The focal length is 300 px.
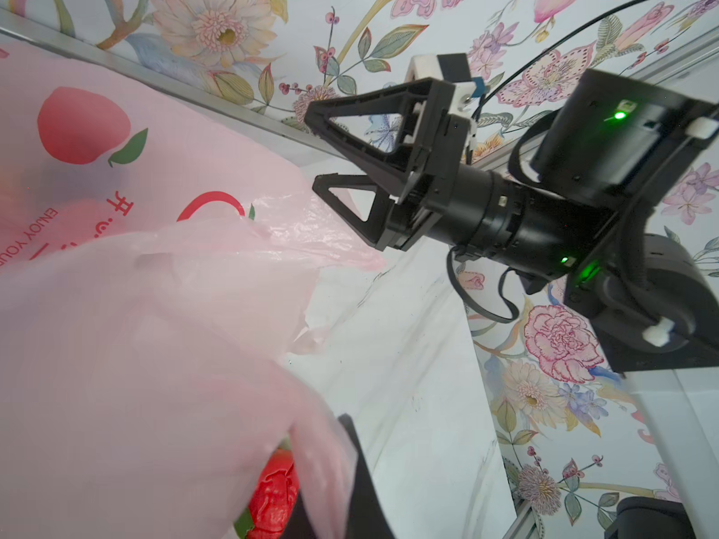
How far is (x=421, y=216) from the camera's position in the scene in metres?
0.203

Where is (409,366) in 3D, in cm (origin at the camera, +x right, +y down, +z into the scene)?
(8.6, 16.2, 55.5)

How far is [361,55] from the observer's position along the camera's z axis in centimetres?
45.0

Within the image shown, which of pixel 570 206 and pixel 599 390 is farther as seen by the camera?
pixel 599 390

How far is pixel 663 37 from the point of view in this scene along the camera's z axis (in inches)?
21.12

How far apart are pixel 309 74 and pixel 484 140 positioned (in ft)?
1.483

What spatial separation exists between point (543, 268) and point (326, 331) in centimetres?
29.6

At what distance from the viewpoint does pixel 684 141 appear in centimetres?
16.8

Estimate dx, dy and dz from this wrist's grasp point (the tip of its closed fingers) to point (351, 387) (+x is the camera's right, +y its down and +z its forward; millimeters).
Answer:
(-5, 113, 354)

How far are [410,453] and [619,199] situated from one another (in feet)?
1.473

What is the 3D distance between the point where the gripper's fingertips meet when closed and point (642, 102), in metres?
0.211

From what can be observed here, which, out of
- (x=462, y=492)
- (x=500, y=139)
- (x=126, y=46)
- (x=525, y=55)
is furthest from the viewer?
(x=500, y=139)

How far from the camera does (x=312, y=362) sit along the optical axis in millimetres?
412

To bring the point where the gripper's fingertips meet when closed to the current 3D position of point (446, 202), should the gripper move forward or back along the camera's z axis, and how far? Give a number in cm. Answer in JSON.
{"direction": "forward", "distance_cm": 9.0}

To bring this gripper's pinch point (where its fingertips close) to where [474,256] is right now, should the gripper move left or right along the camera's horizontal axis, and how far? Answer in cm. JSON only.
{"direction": "right", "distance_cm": 9.3}

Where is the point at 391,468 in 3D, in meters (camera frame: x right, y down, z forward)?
(0.046, 0.278, 0.464)

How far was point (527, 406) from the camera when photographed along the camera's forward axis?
2.421 ft

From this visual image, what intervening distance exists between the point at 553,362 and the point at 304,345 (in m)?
0.587

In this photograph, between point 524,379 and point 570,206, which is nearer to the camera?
point 570,206

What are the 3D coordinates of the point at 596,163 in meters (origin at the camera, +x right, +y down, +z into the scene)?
(0.135, -0.057, 0.183)

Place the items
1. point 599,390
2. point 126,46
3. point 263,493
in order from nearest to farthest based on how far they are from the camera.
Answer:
point 263,493 → point 126,46 → point 599,390

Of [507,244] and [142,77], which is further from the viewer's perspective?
[142,77]

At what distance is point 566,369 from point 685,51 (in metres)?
0.579

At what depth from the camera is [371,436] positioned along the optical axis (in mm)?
452

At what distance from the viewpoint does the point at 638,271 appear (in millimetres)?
185

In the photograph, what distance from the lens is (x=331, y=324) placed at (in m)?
0.453

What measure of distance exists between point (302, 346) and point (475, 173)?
29.4cm
